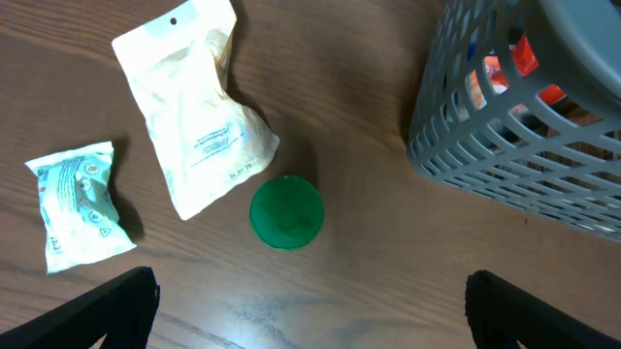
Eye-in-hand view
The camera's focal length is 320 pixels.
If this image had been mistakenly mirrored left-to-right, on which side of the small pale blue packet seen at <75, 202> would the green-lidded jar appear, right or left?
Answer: left
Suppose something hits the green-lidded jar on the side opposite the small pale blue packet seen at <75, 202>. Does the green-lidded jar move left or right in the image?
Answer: left
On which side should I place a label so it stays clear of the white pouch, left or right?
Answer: right
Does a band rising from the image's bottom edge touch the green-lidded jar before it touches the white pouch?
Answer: yes
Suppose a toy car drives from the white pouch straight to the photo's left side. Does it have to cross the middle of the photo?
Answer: no
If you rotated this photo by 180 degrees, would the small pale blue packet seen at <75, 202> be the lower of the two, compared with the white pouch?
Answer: no
